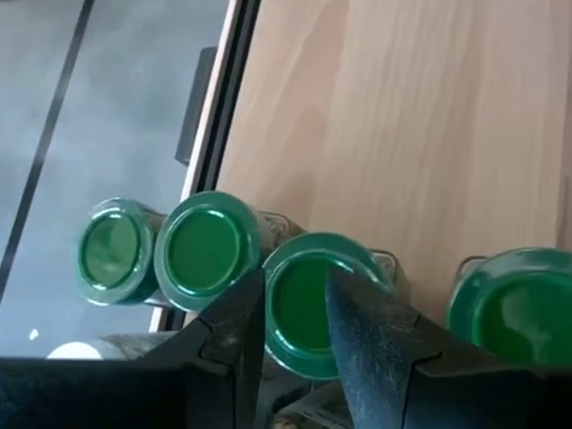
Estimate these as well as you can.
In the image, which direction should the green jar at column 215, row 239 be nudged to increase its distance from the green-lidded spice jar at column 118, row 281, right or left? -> right
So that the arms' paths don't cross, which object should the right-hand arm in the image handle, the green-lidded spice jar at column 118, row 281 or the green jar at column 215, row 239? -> the green jar
